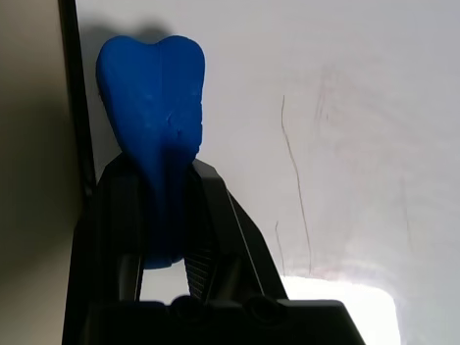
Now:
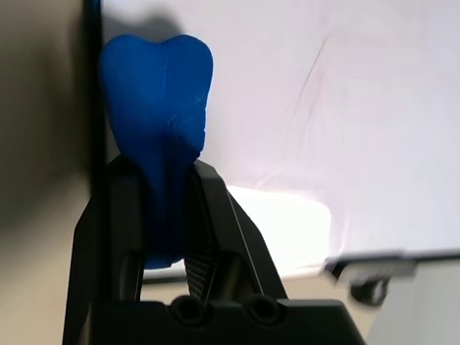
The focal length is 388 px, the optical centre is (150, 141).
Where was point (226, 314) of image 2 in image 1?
on the gripper
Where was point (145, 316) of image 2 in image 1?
on the gripper
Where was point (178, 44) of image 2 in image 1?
moved
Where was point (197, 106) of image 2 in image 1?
moved
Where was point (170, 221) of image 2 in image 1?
moved
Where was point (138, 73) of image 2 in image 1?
moved
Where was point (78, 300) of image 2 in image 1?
on the gripper
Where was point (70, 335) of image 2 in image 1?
on the gripper
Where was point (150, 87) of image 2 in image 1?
moved
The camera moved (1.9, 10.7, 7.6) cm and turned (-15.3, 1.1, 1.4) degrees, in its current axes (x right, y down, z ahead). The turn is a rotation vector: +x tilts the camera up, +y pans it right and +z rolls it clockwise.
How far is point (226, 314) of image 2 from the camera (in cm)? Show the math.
Same point in image 1: it moves with the camera, so can't triangulate
Depth by eye ≈ 6.3 cm
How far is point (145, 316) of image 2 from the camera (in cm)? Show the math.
Same point in image 1: it moves with the camera, so can't triangulate
Depth by eye ≈ 6.2 cm
